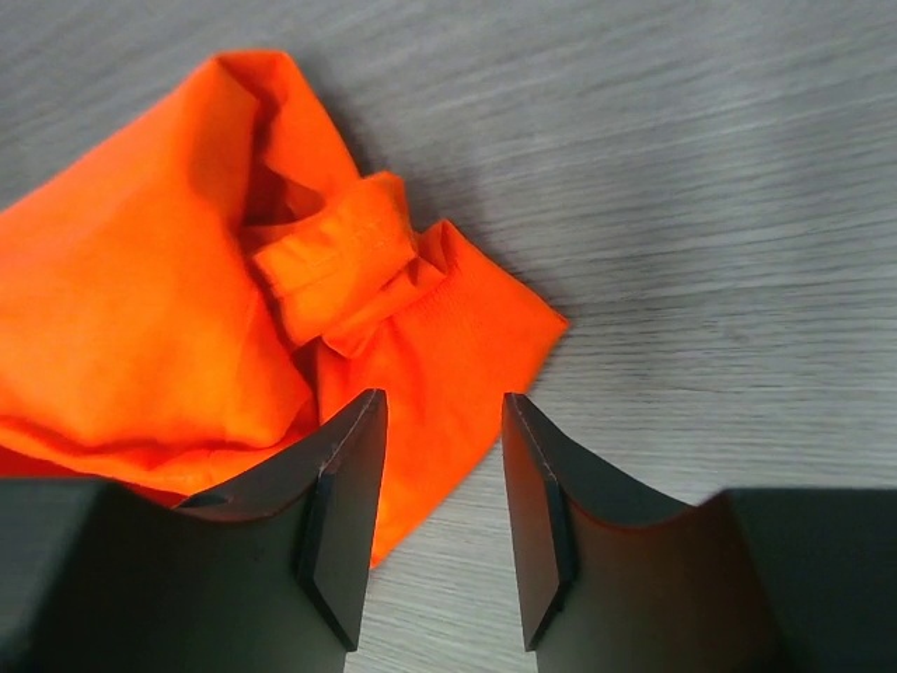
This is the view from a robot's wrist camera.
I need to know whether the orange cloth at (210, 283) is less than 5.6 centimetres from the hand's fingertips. no
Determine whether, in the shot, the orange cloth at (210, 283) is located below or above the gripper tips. above
